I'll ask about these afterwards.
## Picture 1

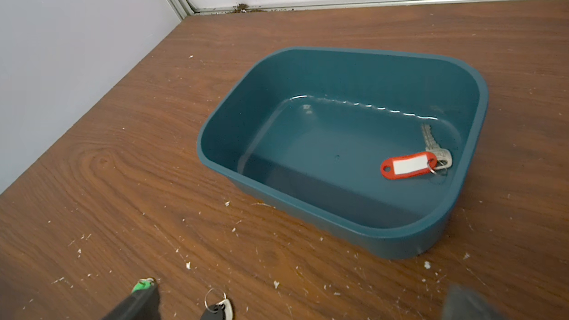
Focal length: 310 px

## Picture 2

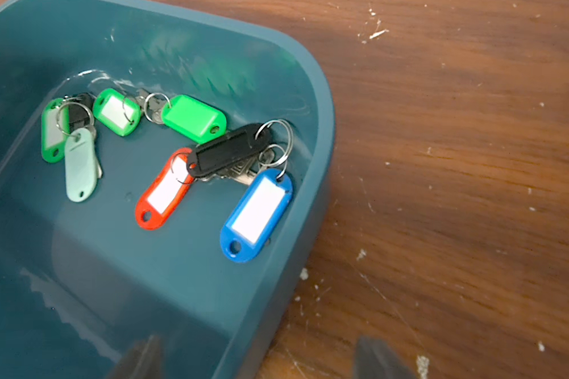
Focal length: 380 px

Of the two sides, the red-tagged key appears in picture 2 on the left.
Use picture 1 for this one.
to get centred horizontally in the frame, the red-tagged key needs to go left.
